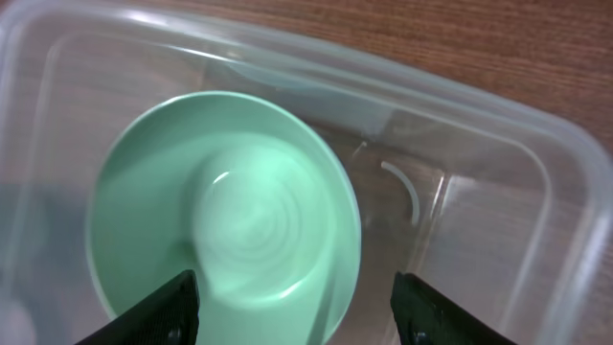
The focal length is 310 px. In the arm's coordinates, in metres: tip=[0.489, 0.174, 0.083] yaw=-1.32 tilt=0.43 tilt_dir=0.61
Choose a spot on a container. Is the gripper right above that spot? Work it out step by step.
Container: pixel (480, 176)
Where the gripper would land: (324, 236)
Error right in the image ≈ 0.083 m
Error up in the image ≈ 0.030 m
Image right, in the arm's axes = (cos(yaw), sin(yaw)) = (cos(-1.32), sin(-1.32)) = (0.248, -0.969)
Image up, in the arm's axes = (-sin(yaw), cos(yaw)) = (0.969, 0.248)
Move = error right * image right + error up * image up = 0.083 * (0.248, -0.969) + 0.030 * (0.969, 0.248) = (0.050, -0.073) m
Target = tip + move = (0.489, 0.174) + (0.050, -0.073) = (0.539, 0.101) m
Distance to move = sqrt(0.050^2 + (-0.073)^2) = 0.088 m
Lined up (within 0.02 m)? 0.088 >= 0.02, so no
